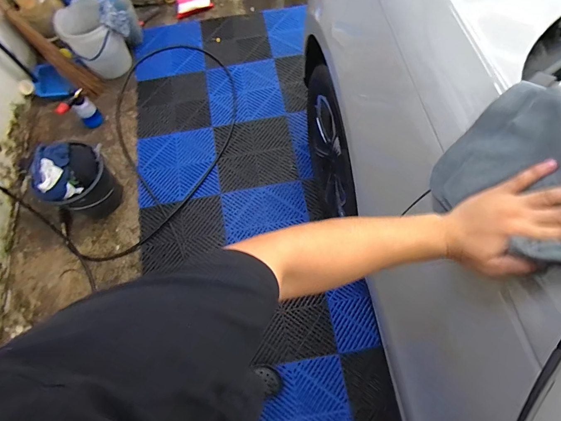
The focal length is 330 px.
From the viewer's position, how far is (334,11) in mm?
1024

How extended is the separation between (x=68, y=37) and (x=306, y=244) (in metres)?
1.779

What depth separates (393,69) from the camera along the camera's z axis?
108.0 cm

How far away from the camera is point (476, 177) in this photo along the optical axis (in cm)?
44.0

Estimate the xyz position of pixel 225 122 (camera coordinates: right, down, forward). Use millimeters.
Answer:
(-274, -437, 1627)

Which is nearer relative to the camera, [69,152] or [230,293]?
[230,293]

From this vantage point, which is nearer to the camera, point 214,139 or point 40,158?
point 40,158

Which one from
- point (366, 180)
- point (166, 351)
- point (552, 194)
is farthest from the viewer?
point (366, 180)

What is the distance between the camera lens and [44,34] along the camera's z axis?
5.444 feet

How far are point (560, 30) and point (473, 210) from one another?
1.251ft

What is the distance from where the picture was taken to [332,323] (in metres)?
1.304

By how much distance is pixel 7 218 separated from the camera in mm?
1400

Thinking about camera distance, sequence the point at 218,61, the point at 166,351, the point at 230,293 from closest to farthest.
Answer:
the point at 166,351 < the point at 230,293 < the point at 218,61

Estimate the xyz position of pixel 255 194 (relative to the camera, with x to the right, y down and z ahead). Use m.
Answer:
(-0.114, -0.072, 1.510)

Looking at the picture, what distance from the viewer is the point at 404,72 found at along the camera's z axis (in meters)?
1.075

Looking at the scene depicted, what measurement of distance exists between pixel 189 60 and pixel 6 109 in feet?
2.827

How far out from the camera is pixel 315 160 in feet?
4.748

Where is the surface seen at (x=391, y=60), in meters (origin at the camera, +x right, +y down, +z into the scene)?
(0.363, -0.490, 1.068)

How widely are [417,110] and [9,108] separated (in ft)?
5.766

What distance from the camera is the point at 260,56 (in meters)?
1.795

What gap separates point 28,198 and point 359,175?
1.441m

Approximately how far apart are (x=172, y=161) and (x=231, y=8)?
105.1cm

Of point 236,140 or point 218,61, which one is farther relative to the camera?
point 218,61
